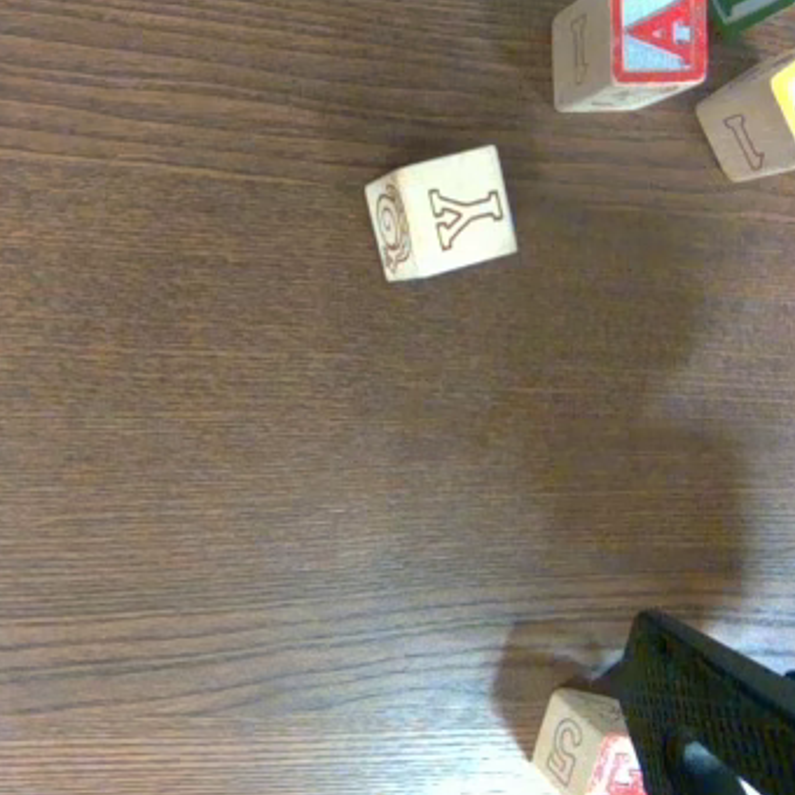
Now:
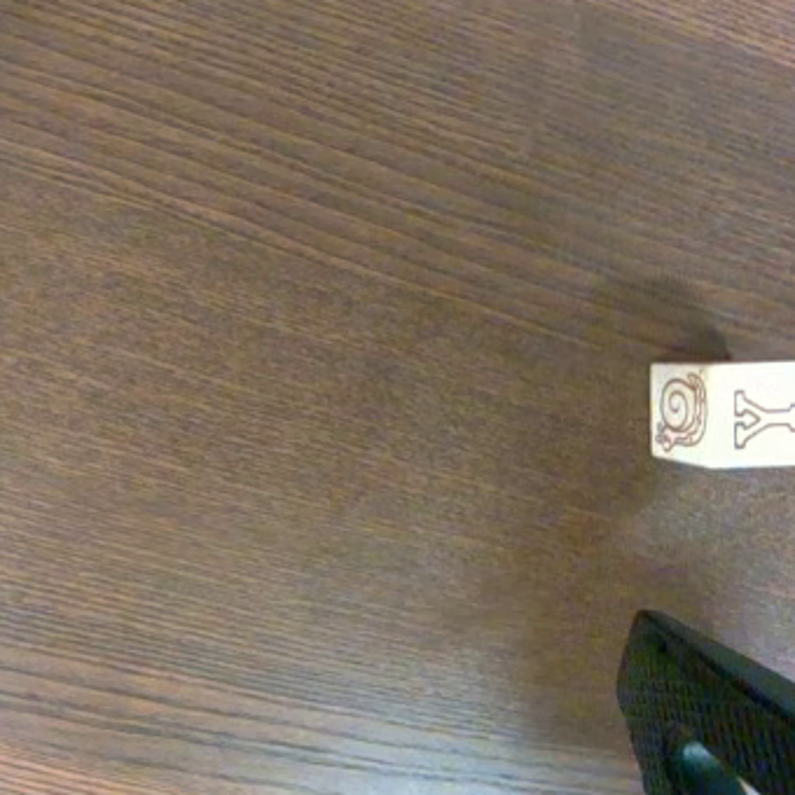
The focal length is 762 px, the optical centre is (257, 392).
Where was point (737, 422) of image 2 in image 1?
[438, 222]
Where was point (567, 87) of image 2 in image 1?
out of view
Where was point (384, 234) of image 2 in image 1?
[45, 112]
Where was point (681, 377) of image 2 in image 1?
[383, 191]
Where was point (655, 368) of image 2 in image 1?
[368, 190]
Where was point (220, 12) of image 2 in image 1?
out of view
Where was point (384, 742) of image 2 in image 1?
[185, 637]
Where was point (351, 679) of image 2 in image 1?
[134, 583]
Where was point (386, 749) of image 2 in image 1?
[190, 643]
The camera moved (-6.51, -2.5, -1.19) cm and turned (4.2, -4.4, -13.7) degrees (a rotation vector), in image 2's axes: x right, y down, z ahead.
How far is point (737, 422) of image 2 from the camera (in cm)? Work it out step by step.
Same point in image 1: (438, 222)
Lens distortion: small
With the camera's turn undone = (438, 222) rotated by (-4.2, 4.4, 13.7) degrees = (527, 331)
Shift in x = 527 - 737 = -210 px
Pixels from centre = 527 - 257 = 270 px
Depth = (focal length · move right - pixels from centre · move ahead) / shift = (762 · (-6.51) - 270 · (-1.19)) / (-210) = (-4960.62 - (-321.3)) / (-210) = -4639.32 / (-210) = 22.1 cm
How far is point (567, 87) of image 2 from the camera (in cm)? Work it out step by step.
Same point in image 1: out of view, so can't triangulate
Depth ≈ 24.1 cm
